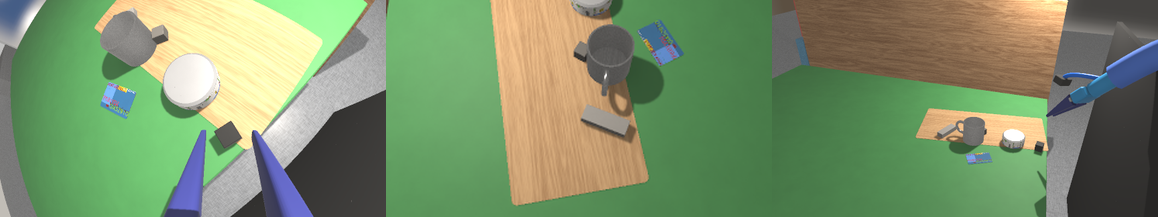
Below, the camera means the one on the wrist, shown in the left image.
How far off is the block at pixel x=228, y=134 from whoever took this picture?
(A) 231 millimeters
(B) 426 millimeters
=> A
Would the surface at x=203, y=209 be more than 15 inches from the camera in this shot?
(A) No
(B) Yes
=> B
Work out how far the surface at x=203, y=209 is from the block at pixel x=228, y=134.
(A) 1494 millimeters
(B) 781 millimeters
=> B
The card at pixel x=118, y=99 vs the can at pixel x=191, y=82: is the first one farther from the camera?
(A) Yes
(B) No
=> A
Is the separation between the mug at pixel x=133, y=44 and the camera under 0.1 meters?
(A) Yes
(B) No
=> B
